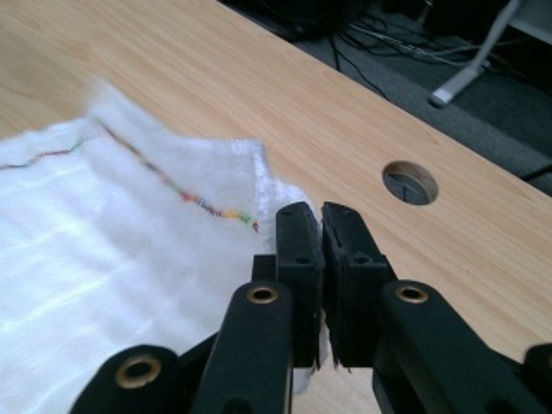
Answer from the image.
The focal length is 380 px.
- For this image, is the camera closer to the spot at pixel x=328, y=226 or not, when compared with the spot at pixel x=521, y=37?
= Yes.
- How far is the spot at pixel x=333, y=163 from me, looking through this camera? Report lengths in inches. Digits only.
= 12.3
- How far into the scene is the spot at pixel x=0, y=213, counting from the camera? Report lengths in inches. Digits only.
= 9.5
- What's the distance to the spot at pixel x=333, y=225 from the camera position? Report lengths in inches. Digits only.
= 3.7
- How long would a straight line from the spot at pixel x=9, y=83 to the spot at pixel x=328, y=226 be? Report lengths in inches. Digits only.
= 13.2
